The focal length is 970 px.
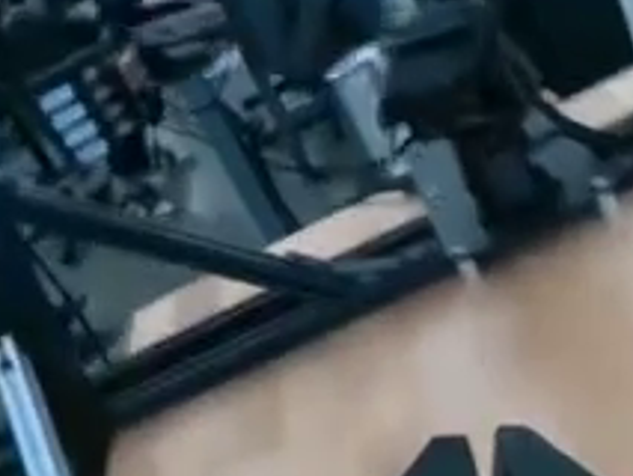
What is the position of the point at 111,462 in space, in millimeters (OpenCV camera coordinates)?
(-150, 166, 712)

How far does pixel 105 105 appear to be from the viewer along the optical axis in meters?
2.428

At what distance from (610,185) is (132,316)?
1.253 feet

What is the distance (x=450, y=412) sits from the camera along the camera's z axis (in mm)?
583

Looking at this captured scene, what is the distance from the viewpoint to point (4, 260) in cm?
68.5

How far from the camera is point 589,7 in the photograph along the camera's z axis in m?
2.110

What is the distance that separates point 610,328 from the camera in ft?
1.915

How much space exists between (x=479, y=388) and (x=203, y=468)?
19.9 centimetres

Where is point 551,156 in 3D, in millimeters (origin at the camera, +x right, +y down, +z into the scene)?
(168, -57, 688)

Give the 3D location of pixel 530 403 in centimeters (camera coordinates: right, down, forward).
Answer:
(12.7, 9.8, 55.8)

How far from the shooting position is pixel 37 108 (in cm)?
240.2

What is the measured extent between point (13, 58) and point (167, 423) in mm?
1858

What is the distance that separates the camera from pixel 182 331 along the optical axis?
761 millimetres

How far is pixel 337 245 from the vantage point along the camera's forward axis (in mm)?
827

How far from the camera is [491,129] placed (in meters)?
0.649

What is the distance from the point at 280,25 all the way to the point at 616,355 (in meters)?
0.272
